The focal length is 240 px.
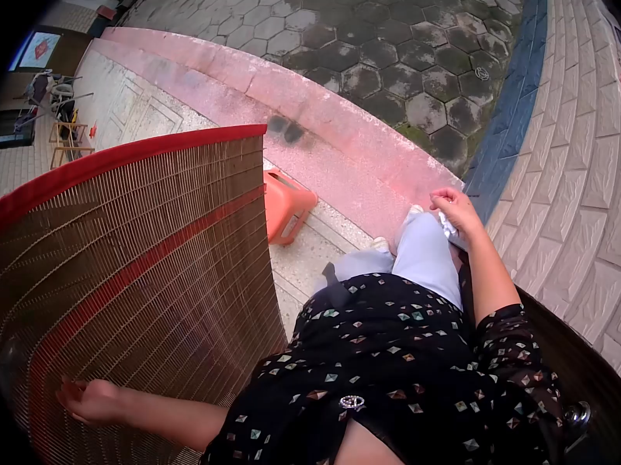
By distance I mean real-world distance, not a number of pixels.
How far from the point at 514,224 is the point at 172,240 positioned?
880mm

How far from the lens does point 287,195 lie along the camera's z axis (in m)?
0.948

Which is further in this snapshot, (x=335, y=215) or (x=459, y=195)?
(x=335, y=215)

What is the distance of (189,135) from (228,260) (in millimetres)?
326

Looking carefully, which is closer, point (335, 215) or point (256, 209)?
point (256, 209)

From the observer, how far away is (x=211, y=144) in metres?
0.454

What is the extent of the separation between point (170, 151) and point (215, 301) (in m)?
0.365

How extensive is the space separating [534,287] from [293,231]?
100.7cm

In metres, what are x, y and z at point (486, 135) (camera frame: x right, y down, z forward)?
(1.022, -0.598, 1.044)

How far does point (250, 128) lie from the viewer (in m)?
0.570

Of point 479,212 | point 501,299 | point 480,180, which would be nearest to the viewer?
point 501,299

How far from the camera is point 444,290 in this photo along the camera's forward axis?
0.397 m

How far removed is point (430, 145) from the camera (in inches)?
49.18

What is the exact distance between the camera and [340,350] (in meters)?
0.208

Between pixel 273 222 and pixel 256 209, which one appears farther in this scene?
pixel 273 222

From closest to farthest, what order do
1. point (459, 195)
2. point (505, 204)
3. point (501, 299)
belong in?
point (501, 299), point (459, 195), point (505, 204)

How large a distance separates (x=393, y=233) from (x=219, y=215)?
2.805 feet

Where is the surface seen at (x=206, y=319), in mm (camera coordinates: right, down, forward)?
(-252, 204, 507)

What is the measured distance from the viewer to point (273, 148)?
48.03 inches

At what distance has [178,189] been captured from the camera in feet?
1.287

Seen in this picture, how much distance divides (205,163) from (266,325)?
0.599 m

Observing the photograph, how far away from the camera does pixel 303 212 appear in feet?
3.683

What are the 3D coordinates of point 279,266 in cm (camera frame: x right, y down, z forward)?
(-16.8, 18.4, 128.7)
